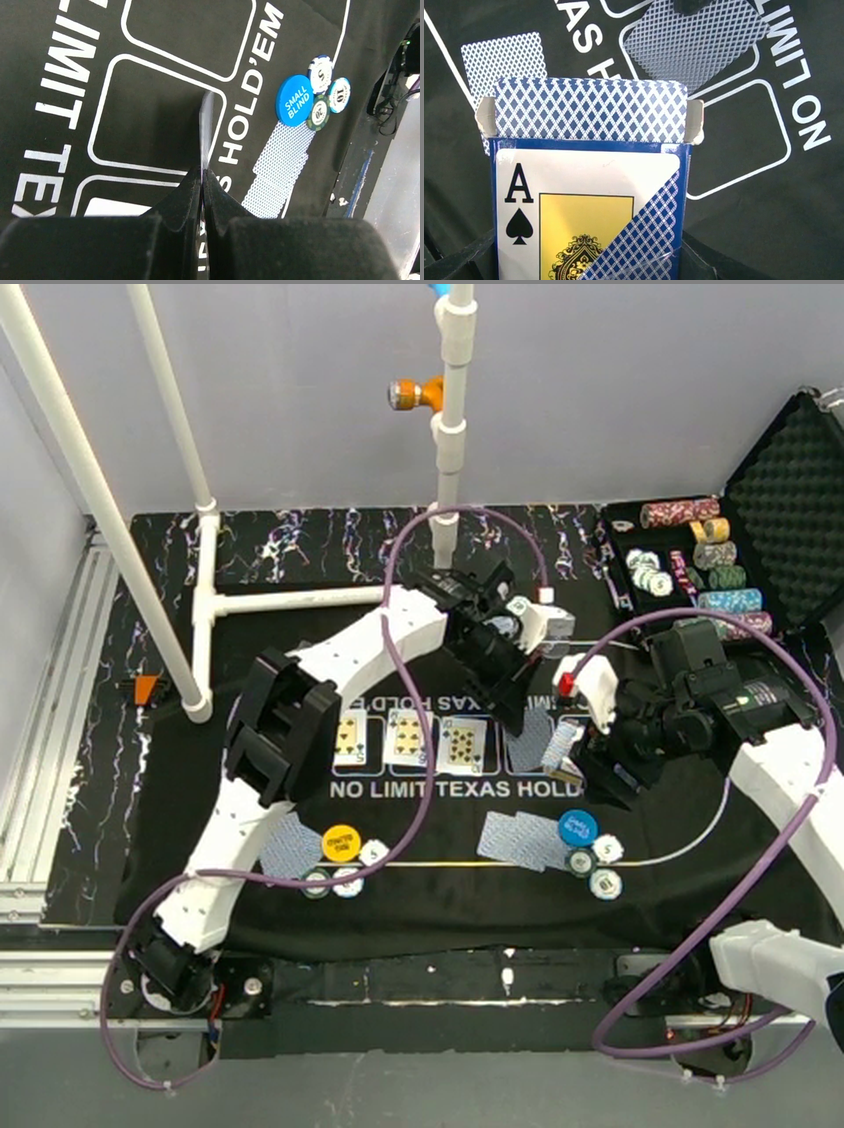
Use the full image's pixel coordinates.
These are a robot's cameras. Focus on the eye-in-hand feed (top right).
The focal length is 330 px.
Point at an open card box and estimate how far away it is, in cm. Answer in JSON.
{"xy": [588, 220], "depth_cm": 10.9}
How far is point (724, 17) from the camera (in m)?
0.245
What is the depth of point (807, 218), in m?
0.281
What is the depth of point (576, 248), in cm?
11.1
